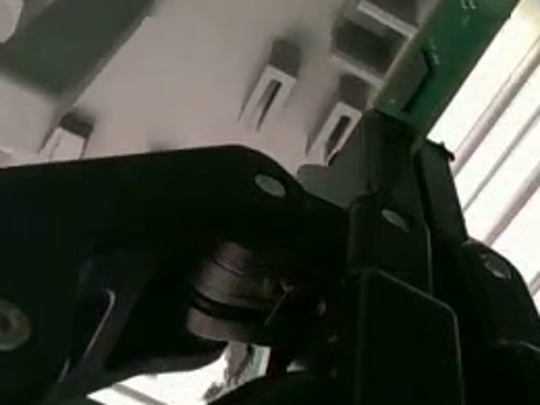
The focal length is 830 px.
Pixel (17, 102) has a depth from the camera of 26 cm.
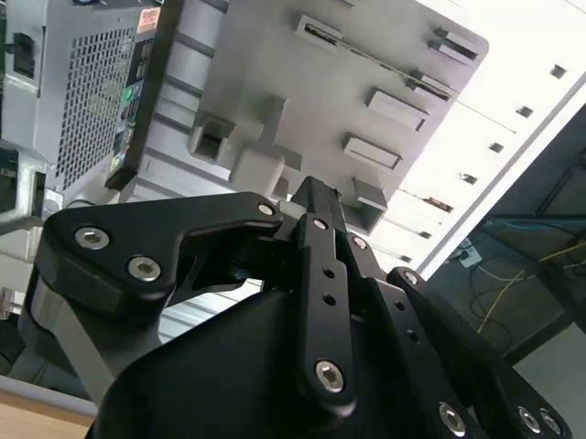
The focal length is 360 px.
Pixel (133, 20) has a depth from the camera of 25 cm.
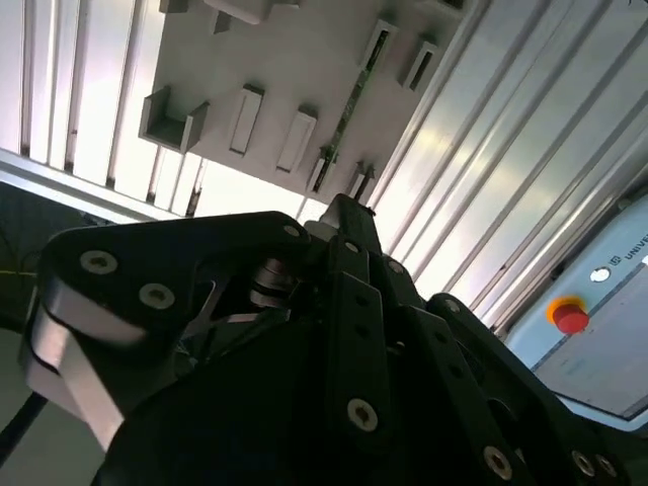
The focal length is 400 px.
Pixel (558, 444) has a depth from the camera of 8 cm.
